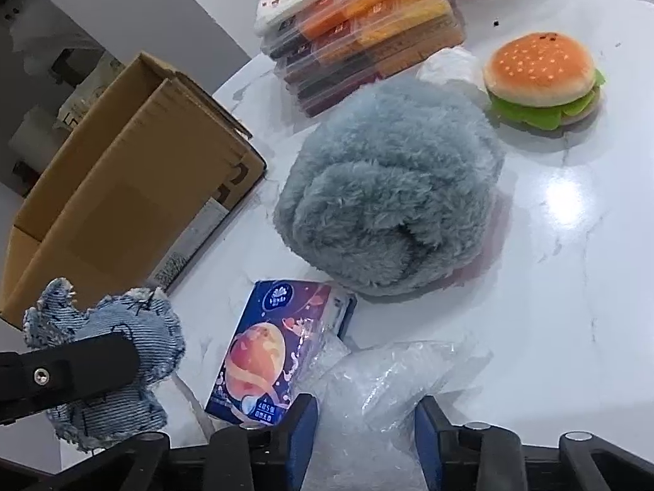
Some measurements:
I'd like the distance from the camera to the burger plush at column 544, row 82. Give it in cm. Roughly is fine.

18 centimeters

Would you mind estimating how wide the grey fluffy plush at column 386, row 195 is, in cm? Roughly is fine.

7 centimeters

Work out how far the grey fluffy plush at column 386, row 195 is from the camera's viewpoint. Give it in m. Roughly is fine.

0.15 meters

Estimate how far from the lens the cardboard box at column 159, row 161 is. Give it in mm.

259 millimeters

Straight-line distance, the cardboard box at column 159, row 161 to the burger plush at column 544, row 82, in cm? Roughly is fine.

22 centimeters

